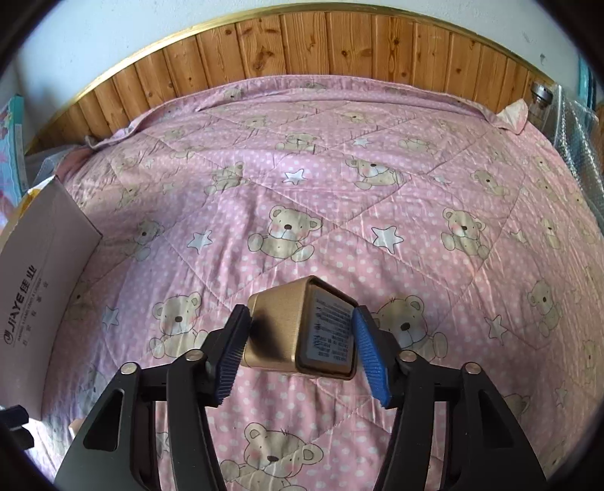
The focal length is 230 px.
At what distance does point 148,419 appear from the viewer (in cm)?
4.9

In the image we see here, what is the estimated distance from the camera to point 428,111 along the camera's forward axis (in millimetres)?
374

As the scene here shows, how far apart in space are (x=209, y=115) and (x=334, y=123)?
0.274 meters

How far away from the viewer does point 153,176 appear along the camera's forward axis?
0.306 metres

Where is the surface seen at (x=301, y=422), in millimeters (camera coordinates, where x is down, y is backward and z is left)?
(109, -119, -1)

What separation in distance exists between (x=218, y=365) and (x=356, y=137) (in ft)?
1.093

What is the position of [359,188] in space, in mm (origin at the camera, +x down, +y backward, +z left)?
(-66, -236, -64)

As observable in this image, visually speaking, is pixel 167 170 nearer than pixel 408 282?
No

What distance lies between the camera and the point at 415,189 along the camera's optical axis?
0.753 ft

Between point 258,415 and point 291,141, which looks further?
point 291,141

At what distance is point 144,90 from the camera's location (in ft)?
1.275

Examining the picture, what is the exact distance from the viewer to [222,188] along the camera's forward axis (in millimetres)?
260

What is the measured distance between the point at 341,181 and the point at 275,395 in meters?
0.214

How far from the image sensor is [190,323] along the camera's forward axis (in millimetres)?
166

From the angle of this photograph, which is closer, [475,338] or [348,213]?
[475,338]

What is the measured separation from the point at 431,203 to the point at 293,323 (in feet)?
0.664

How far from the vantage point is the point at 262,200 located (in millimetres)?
238
